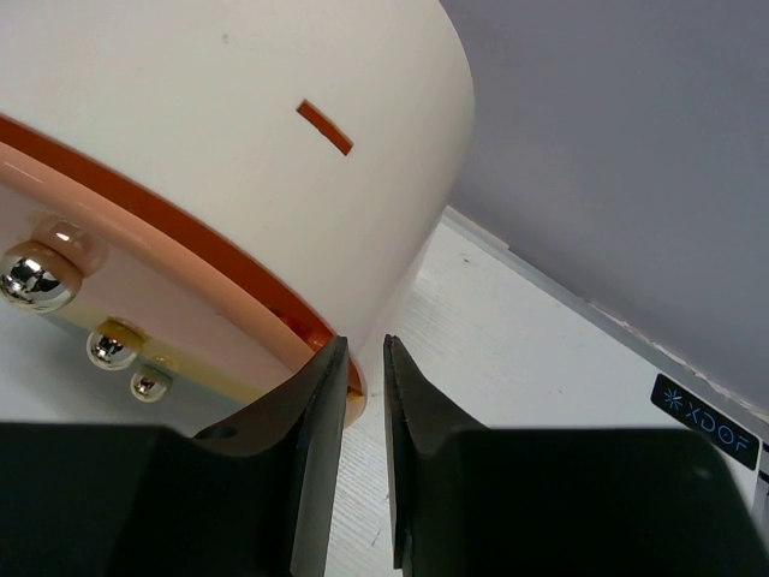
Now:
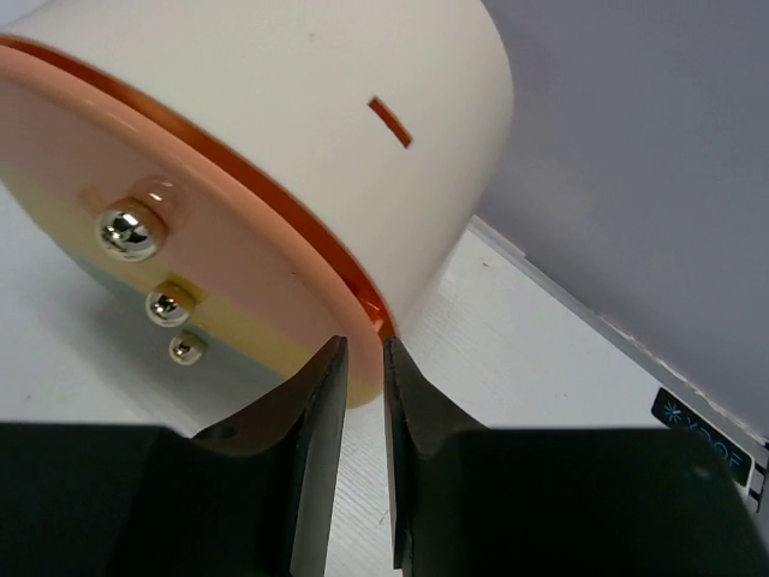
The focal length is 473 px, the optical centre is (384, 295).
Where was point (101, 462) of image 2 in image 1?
on the gripper
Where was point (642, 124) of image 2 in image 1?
[617, 102]
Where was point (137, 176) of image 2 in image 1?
[37, 215]
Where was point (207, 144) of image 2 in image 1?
[98, 176]
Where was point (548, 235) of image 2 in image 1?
[530, 225]
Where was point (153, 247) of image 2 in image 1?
[67, 293]
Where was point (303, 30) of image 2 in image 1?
[215, 32]
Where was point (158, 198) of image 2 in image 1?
[65, 239]
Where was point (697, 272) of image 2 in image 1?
[688, 252]
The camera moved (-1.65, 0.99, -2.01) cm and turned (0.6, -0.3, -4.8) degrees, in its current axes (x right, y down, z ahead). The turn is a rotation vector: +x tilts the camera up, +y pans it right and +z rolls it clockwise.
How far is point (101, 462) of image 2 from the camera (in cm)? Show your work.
Same point in image 1: it moves with the camera, so can't triangulate
Depth ≈ 3.2 cm
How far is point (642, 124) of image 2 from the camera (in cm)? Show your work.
Same point in image 1: (617, 102)
Lens distortion: small
Corrected for the turn = (617, 102) rotated by (-0.6, 0.3, 4.8) degrees = (634, 127)
Disparity in x = 634 - 642 = -8 px, too small to triangulate
Depth ≈ 34.5 cm
